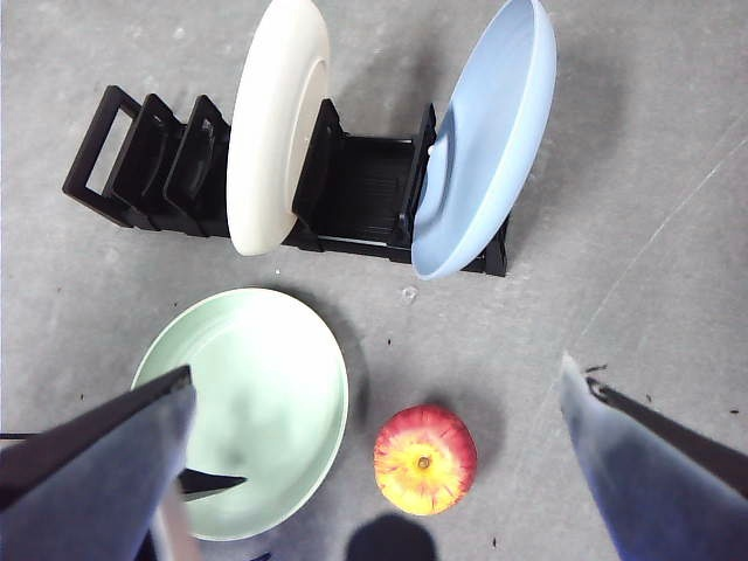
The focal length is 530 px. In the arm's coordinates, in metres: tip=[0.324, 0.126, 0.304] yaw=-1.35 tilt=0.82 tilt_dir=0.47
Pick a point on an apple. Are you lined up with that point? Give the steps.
Apple: at (427, 459)
Spot straight below the gripper: (468, 461)
Error right in the picture ≈ -0.025 m
Error up in the picture ≈ 0.002 m
Picture right, in the arm's axes = (cos(yaw), sin(yaw)) = (cos(-1.35), sin(-1.35)) = (0.219, -0.976)
Picture up, in the arm's axes = (-sin(yaw), cos(yaw)) = (0.976, 0.219)
Move = error right × picture right + error up × picture up = -0.025 × (0.219, -0.976) + 0.002 × (0.976, 0.219) = (-0.004, 0.025) m
Target = tip + move = (0.324, 0.126) + (-0.004, 0.025) = (0.320, 0.151) m
Length of the move = √((-0.004)² + 0.025²) = 0.025 m
Lined up (within 0.02 m)? 0.025 ≥ 0.02, so no
